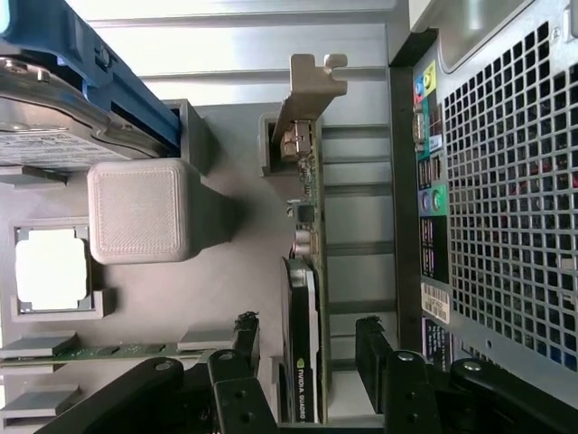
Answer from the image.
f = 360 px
(1) The spot at (181, 117) or the spot at (199, 55): which one is nearer the camera?
Solution: spot at (181, 117)
(2) If I drew a straight line from the spot at (199, 55) to the spot at (515, 84), how long would it be? (Unit: cm)
Solution: 19.4
(3) does the spot at (187, 57) sit further than 38 cm away from the lens
(yes/no)
Solution: no
(4) How far off is the spot at (515, 84) from whoever took this picture? (Unit: cm)
Solution: 13.0
(5) How far is the spot at (295, 274) from me, looking through this camera? (Unit: cm)
Solution: 16.5
(6) Can you measure the spot at (181, 117) to the spot at (116, 213)? (Unit: cm)
Solution: 11.5
(7) I want the one farther from the camera, the spot at (385, 51) or the spot at (116, 213).
Solution: spot at (385, 51)
